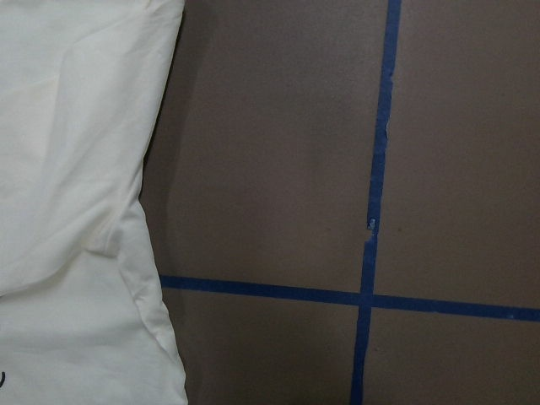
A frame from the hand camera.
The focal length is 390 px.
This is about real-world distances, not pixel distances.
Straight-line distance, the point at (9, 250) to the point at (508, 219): 15.2 in.
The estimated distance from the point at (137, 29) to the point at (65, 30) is 2.4 in.
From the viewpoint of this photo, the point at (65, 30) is 12.3 in away.
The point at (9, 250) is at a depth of 12.0 in.
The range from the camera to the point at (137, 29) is 12.0 in.
